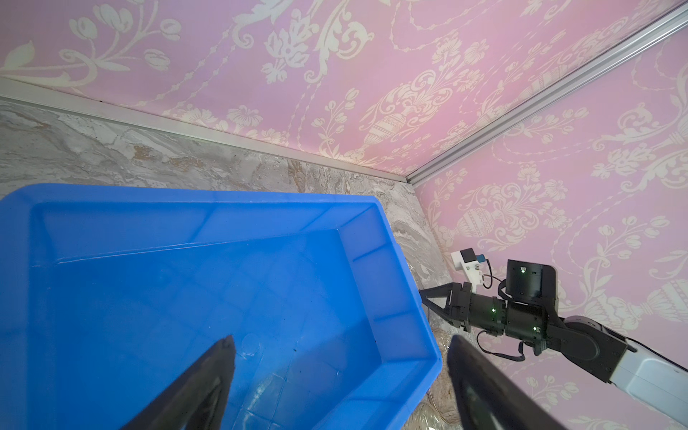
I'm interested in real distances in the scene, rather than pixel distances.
Operator: Based on this photo, what's the distance between the spot at (267, 394) and the spot at (343, 83)?
Robot: About 39.1 centimetres
Operator: Could you estimate how far the spot at (327, 250) is from the camera?
Robot: About 39.5 centimetres
Operator: For my depth test, please say which of the spot at (160, 177) and the spot at (567, 392) is the farther object.
Robot: The spot at (567, 392)
Operator: What distance separates the spot at (612, 248) from the camera?
Robot: About 53.2 centimetres
Operator: Relative to the camera, is the spot at (267, 394) nearer than the spot at (343, 83)? Answer yes or no.
Robot: Yes
Operator: Quick check: how far is the spot at (567, 392) from the spot at (327, 250)?
Robot: About 68.7 centimetres
Operator: I'm checking: the spot at (134, 146) further than 40 centimetres from the camera? Answer yes or no.
Robot: No
